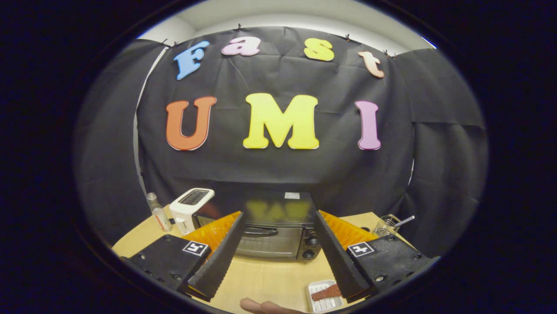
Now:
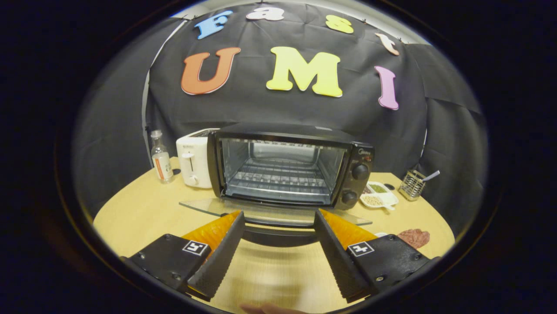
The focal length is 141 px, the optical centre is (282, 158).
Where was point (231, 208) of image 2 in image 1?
hidden
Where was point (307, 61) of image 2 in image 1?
[282, 110]
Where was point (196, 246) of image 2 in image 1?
on the gripper
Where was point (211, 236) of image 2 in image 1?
on the gripper
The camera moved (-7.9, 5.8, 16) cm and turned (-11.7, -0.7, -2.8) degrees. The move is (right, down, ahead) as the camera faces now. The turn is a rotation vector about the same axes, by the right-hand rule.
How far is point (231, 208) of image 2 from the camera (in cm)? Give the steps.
Same point in image 1: hidden, so can't triangulate
Depth ≈ 30.9 cm
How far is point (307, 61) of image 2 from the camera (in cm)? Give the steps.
Same point in image 1: (282, 110)
Lens distortion: too large to triangulate
Depth ≈ 50.7 cm
